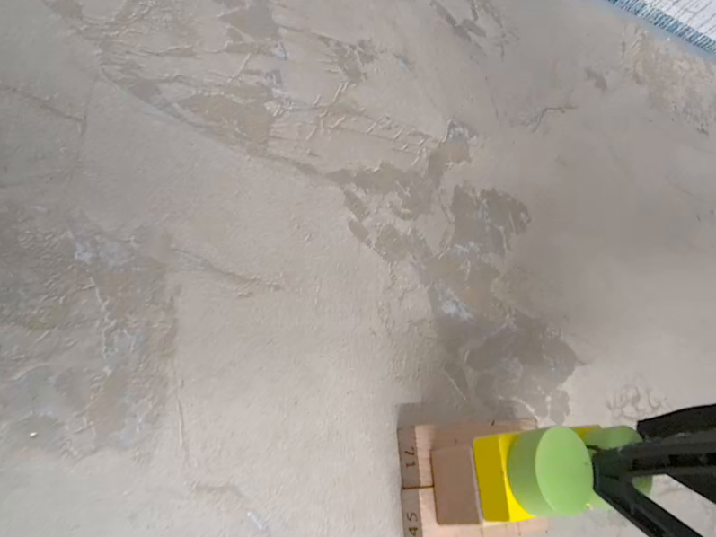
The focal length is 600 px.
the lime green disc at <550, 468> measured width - 3cm
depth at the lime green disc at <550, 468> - 22cm
